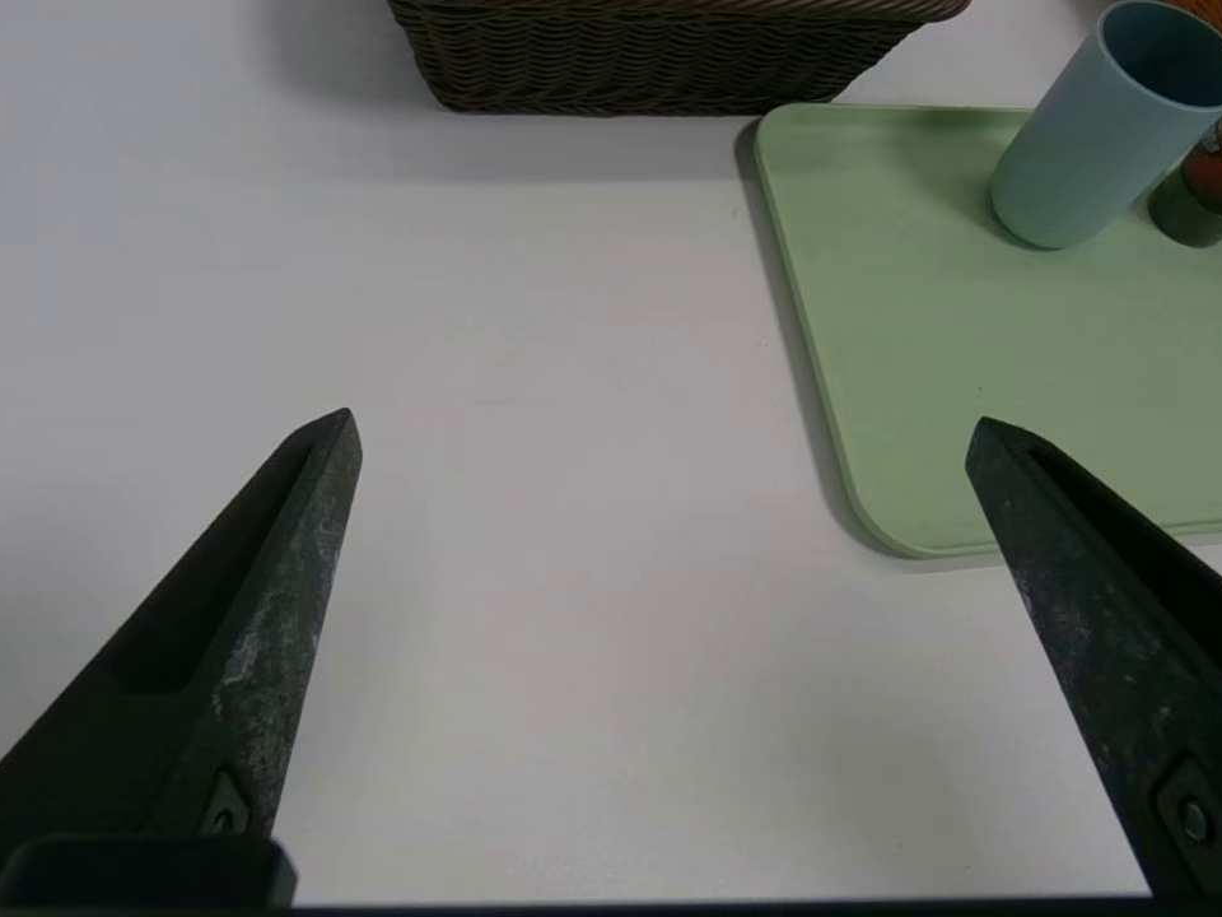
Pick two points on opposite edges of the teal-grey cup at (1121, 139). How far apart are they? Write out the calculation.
Physical size ~ 6.9 cm
Edge pixels: (1059, 75), (1160, 179)
Apparent size = sqrt((1160 - 1059)**2 + (179 - 75)**2) = 145 px
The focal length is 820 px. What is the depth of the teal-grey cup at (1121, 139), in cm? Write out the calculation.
Depth = focal length * physical size / apparent size = 820 * 6.9 / 145 = 39.0 cm
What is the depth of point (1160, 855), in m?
0.084
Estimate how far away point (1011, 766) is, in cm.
32.5
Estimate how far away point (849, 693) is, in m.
0.329
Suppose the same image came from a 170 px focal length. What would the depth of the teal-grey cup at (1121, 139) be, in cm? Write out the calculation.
Depth = focal length * physical size / apparent size = 170 * 6.9 / 145 = 8.1 cm
